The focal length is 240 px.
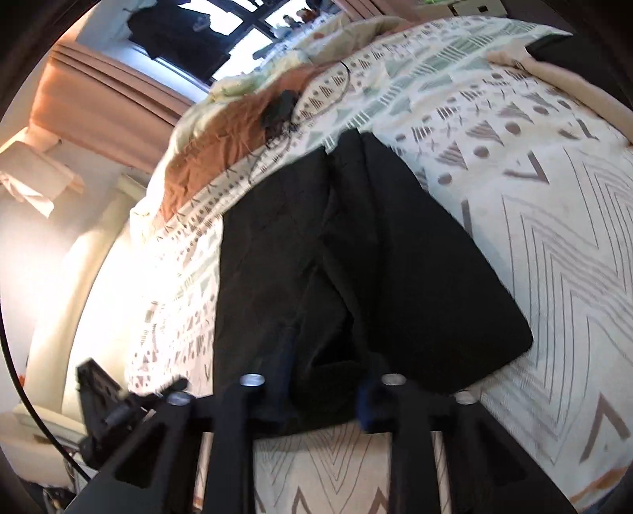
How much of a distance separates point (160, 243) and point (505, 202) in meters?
1.033

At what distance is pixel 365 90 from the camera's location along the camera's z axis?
0.422 m

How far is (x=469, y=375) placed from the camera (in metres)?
0.111

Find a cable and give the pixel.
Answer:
[347, 72]

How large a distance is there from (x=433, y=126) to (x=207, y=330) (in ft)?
1.611

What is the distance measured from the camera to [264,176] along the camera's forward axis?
606 millimetres

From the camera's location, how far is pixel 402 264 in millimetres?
153

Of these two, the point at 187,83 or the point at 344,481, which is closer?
the point at 344,481

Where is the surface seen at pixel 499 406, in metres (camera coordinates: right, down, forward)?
(0.102, 0.076, 0.095)

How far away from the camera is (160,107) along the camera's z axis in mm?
1068

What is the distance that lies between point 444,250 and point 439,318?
4.4 cm

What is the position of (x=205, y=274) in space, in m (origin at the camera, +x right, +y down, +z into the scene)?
(-0.298, 0.006, 0.591)

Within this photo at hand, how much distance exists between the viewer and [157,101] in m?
1.026

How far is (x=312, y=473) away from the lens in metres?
0.156

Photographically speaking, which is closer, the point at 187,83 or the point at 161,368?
the point at 161,368

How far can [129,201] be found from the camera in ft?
4.600

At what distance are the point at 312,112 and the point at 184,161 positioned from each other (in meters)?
0.498

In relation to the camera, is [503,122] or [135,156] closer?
[503,122]
